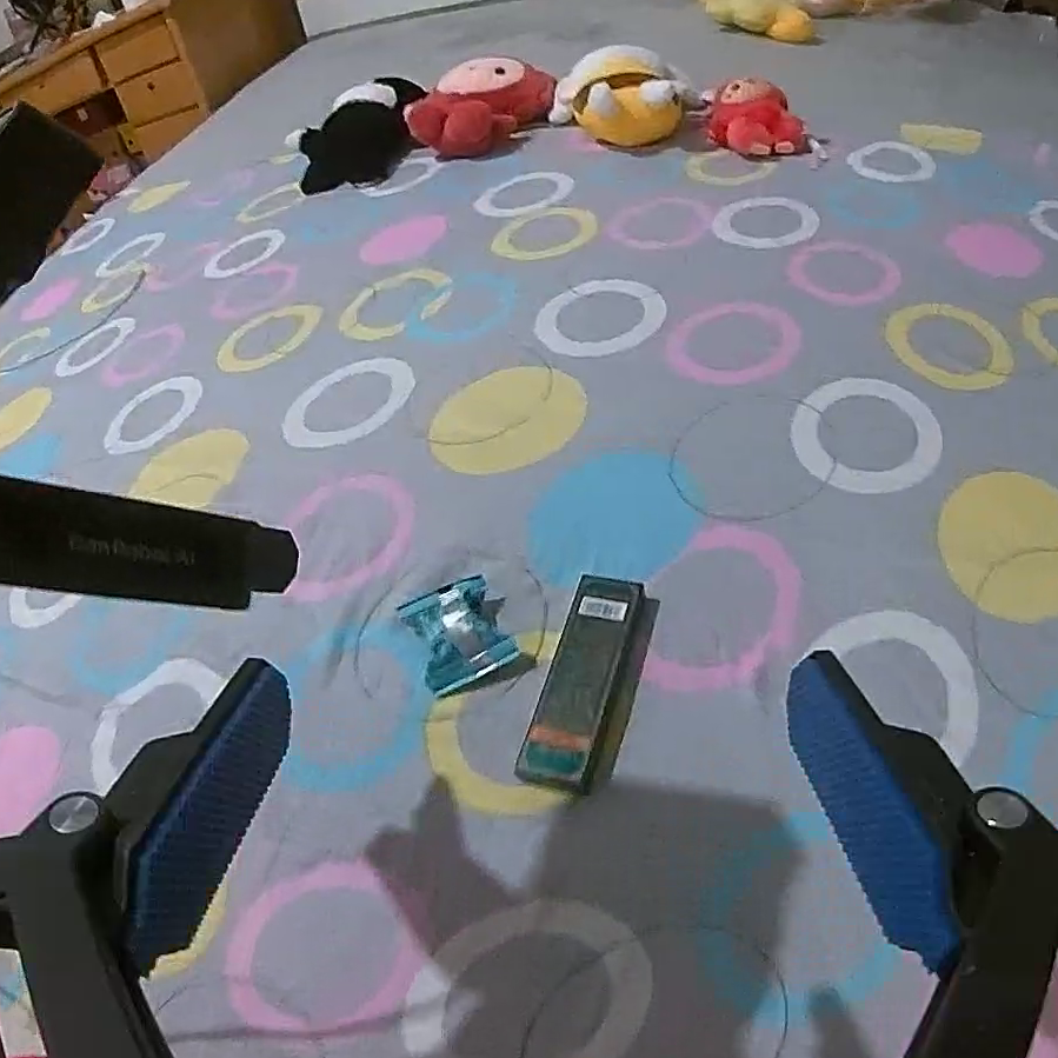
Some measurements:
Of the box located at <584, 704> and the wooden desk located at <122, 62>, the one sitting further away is the wooden desk.
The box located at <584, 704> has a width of 4.1 cm.
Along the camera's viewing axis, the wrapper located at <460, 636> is 37.6 cm out.
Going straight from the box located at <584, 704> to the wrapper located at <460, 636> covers 7.5 cm.
